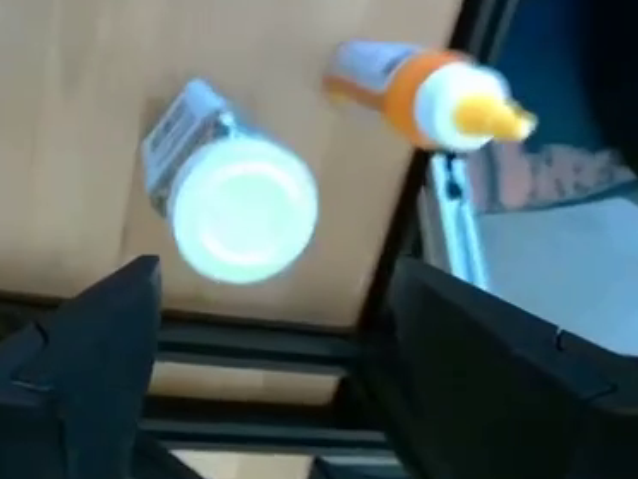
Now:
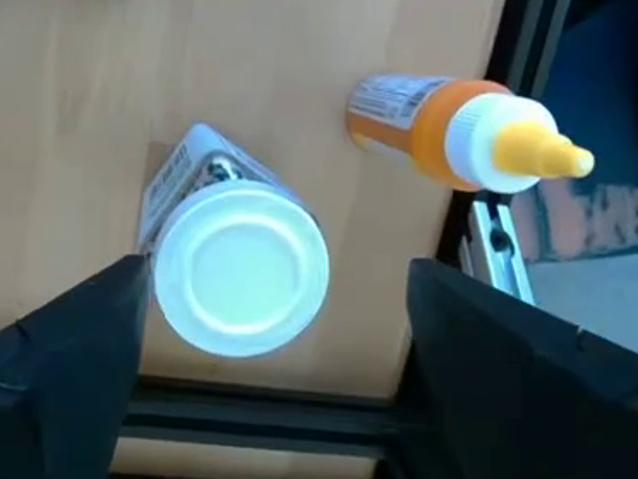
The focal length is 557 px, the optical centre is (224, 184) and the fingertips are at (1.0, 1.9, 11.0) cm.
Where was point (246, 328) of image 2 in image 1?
[248, 259]
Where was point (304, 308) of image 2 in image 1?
[296, 241]
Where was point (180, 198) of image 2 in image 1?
[189, 151]
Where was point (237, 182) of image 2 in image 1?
[239, 138]
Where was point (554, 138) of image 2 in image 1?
[506, 105]
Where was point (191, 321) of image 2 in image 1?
[203, 256]
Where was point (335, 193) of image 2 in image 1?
[313, 140]
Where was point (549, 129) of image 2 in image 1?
[502, 97]
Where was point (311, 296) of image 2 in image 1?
[301, 232]
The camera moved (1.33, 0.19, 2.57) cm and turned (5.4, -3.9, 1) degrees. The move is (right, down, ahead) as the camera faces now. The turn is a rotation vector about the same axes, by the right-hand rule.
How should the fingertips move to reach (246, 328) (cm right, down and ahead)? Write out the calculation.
In image 1: (248, 259)
Lens distortion: small
Without the rotation = (248, 259) rotated by (-5.4, 3.9, -1) degrees = (289, 313)
Disparity in x = 289 - 246 = 43 px
Pixels from centre = 289 - 224 = 65 px
Depth = (focal length · move right - pixels from centre · move ahead) / disparity = (557 · 1.33 - 65 · 2.57) / 43 = (740.81 - 167.05) / 43 = 573.76 / 43 = 13.3 cm
Right of the camera = (x - centre x) · depth / focal length = (246 - 224) · 13.3 / 557 = 0.5 cm
Down from the camera = (y - centre y) · depth / focal length = (328 - 184) · 13.3 / 557 = 3.4 cm
From the fingertips = (right, down, depth) - fingertips = (0.5, 3.4, 13.3) - (1.0, 1.9, 11.0) = (-0.5, 1.5, 2.3) cm
Would the fingertips close on that exact spot? no
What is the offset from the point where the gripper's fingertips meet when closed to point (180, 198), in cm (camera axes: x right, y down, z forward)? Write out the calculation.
In image 1: (189, 151)
Lens distortion: small
Without the rotation = (189, 151) rotated by (-5.4, 3.9, -1) degrees = (227, 204)
Disparity in x = 227 - 180 = 47 px
Pixels from centre = 227 - 224 = 3 px
Depth = (focal length · move right - pixels from centre · move ahead) / disparity = (557 · 1.33 - 3 · 2.57) / 47 = (740.81 - 7.71) / 47 = 733.1 / 47 = 15.6 cm
Right of the camera = (x - centre x) · depth / focal length = (180 - 224) · 15.6 / 557 = -1.2 cm
Down from the camera = (y - centre y) · depth / focal length = (198 - 184) · 15.6 / 557 = 0.4 cm
From the fingertips = (right, down, depth) - fingertips = (-1.2, 0.4, 15.6) - (1.0, 1.9, 11.0) = (-2.2, -1.5, 4.6) cm
Would the fingertips close on that exact spot? no
